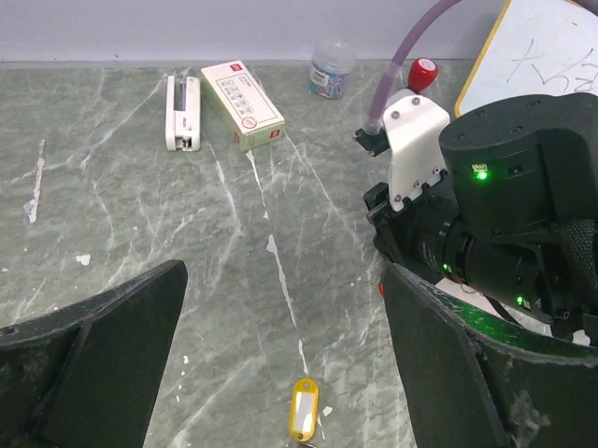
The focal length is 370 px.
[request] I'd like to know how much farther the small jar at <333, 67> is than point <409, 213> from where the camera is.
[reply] 0.201 metres
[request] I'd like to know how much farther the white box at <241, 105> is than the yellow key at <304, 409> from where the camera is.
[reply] 0.119 metres
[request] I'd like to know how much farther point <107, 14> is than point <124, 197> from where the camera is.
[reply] 0.062 metres
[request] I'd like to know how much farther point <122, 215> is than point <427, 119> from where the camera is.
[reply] 0.123 metres
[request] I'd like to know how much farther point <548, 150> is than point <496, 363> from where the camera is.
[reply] 0.099 metres
